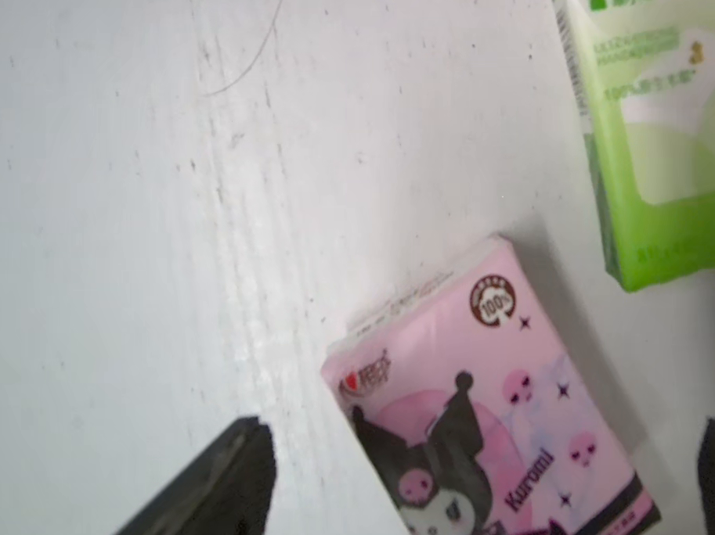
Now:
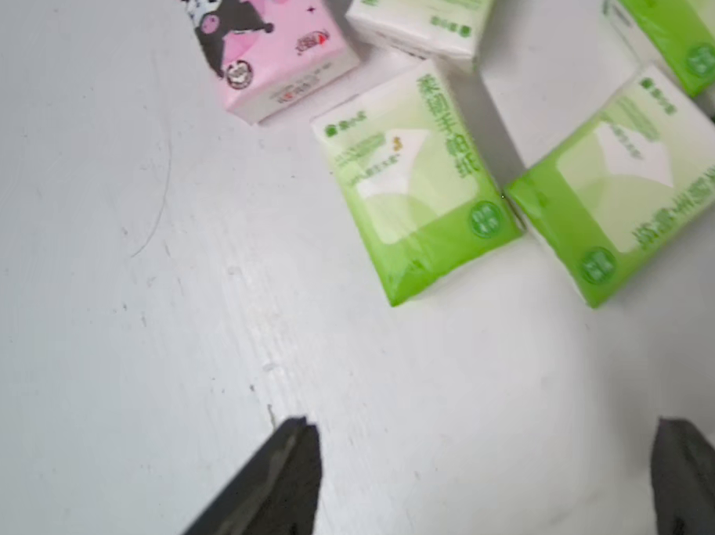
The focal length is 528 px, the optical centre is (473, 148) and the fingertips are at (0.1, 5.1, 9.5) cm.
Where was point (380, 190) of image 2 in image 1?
[656, 118]
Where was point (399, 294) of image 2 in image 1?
[643, 276]
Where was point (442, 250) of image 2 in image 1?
out of view
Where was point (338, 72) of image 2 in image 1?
out of view
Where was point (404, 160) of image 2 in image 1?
[701, 83]
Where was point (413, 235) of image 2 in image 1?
[689, 201]
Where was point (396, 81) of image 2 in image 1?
out of view
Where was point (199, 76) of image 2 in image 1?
out of view
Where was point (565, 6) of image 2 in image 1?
out of view
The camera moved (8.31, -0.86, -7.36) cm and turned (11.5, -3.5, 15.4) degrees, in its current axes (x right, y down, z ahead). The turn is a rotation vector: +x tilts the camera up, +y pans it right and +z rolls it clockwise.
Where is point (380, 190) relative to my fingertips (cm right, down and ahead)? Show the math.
In image 1: (656, 118)
Lens distortion: small
Without the rotation = (656, 118) rotated by (-11.5, 3.5, -15.4) degrees = (692, 170)
Shift in x = 692 - 380 = 312 px
Pixels from centre = 692 - 473 = 219 px
Depth = (focal length * move right - pixels from centre * move ahead) / shift = (528 * 8.31 - 219 * (-7.36)) / 312 = (4387.68 - (-1611.84)) / 312 = 5999.52 / 312 = 19.2 cm
Right of the camera = (x - centre x) * depth / focal length = (380 - 473) * 19.2 / 528 = -3.4 cm
Down from the camera = (y - centre y) * depth / focal length = (190 - 148) * 19.2 / 528 = 1.5 cm
From the fingertips = (right, down, depth) - fingertips = (-3.4, 1.5, 19.2) - (0.1, 5.1, 9.5) = (-3.5, -3.6, 9.7) cm
If I closed now, would that point be between the fingertips? no
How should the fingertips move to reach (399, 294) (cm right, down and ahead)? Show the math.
In image 1: (643, 276)
Lens distortion: small
Without the rotation = (643, 276) rotated by (-11.5, 3.5, -15.4) degrees = (737, 338)
Shift in x = 737 - 399 = 338 px
Pixels from centre = 737 - 473 = 264 px
Depth = (focal length * move right - pixels from centre * move ahead) / shift = (528 * 8.31 - 264 * (-7.36)) / 338 = (4387.68 - (-1943.04)) / 338 = 6330.72 / 338 = 18.7 cm
Right of the camera: about -2.6 cm
Down from the camera: about 4.8 cm
From the fingertips = (right, down, depth) - fingertips = (-2.6, 4.8, 18.7) - (0.1, 5.1, 9.5) = (-2.7, -0.3, 9.2) cm
If I closed now, would that point be between the fingertips? no
